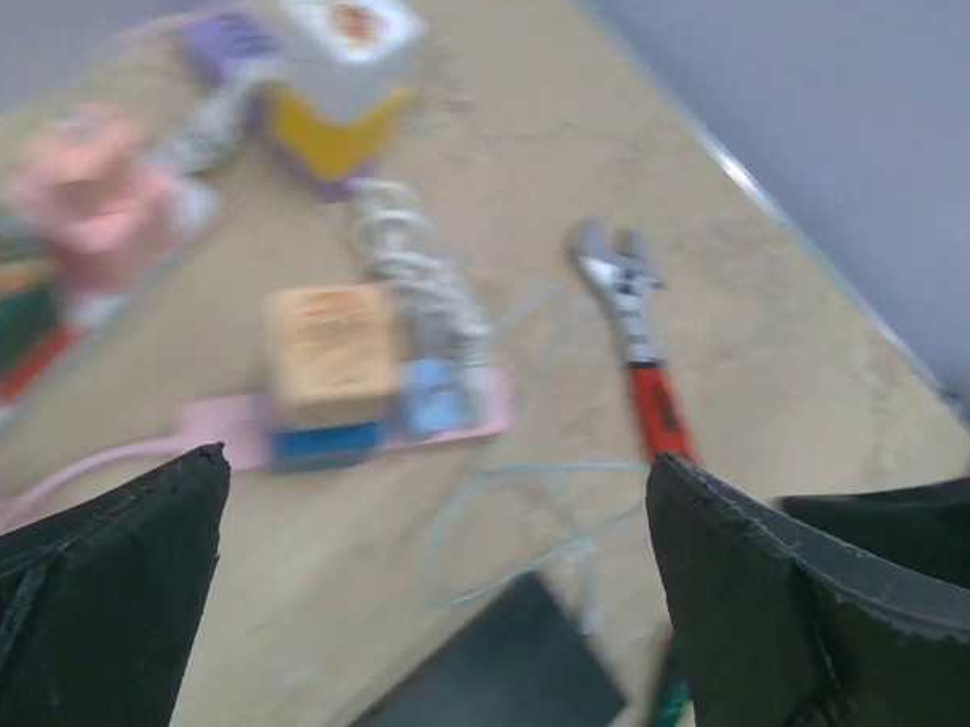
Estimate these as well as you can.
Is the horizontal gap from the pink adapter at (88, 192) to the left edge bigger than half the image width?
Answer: no
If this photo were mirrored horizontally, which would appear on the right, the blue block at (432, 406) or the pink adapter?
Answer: the pink adapter
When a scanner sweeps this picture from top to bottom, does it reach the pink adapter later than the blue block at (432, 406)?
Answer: no
